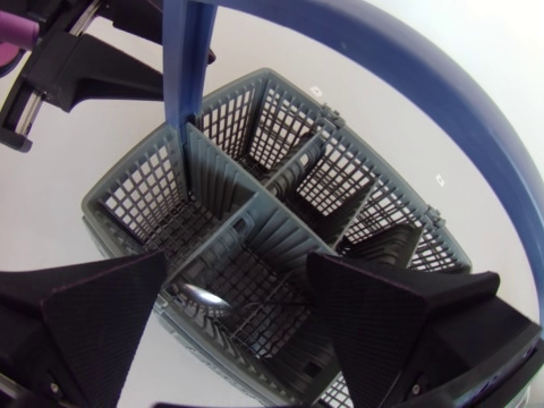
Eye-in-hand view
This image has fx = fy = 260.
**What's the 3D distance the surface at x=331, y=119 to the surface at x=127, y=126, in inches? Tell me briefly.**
roughly 8.7in

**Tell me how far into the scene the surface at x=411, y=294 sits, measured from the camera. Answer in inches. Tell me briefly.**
1.9in, roughly.

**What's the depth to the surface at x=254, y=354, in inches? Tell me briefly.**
About 8.0in from the camera.

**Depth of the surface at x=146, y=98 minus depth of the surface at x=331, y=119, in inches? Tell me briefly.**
Depth difference is -1.9in.

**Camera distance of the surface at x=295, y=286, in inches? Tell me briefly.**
Looks like 8.9in.

